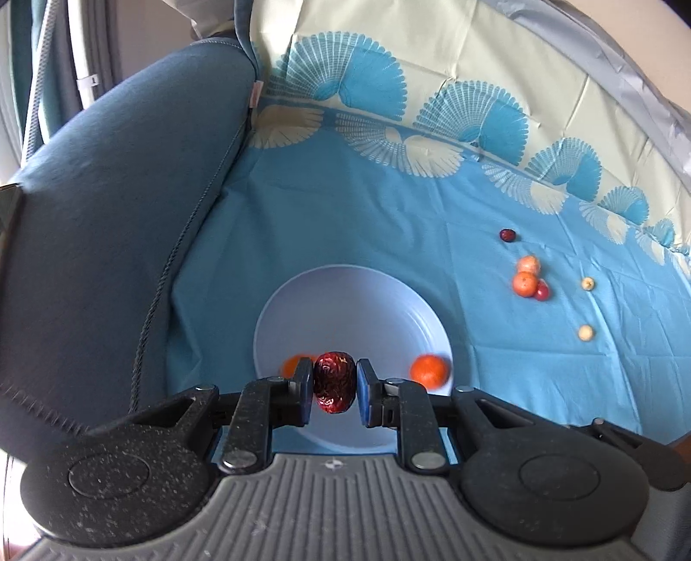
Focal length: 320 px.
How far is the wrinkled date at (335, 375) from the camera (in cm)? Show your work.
Physical size ≈ 2.7 cm
Edges: (335, 351), (335, 413)
Size in pixels = 413 − 351 = 62 px
Depth = focal length × physical size ÷ size in pixels = 320 × 2.7 ÷ 62 = 13.9 cm
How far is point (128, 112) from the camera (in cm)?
24.6
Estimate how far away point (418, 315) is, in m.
0.34
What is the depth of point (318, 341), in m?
0.31
